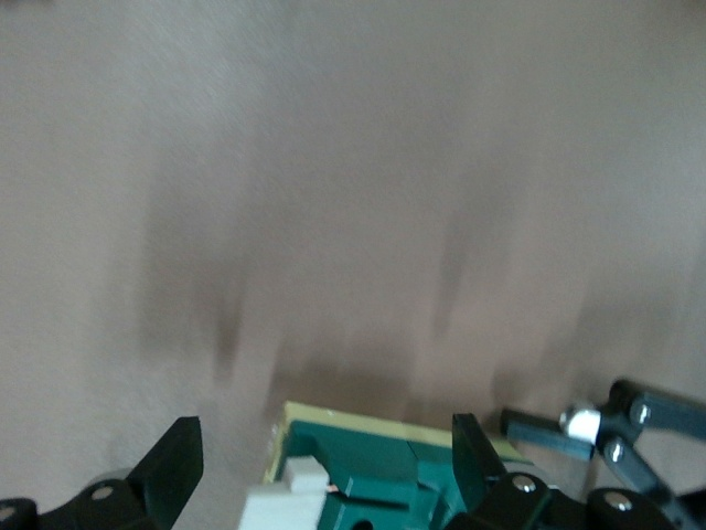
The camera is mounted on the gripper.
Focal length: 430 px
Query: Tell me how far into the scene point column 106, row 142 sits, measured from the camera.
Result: 15.7 cm
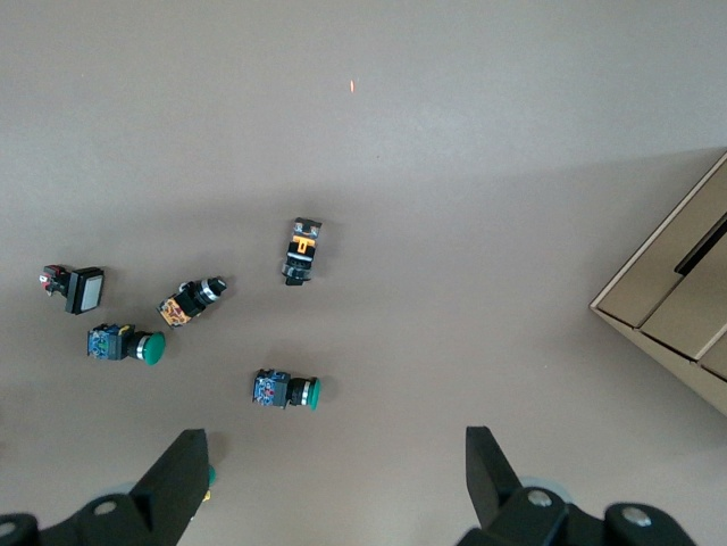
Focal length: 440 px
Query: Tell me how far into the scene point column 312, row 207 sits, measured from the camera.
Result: 50.7 cm
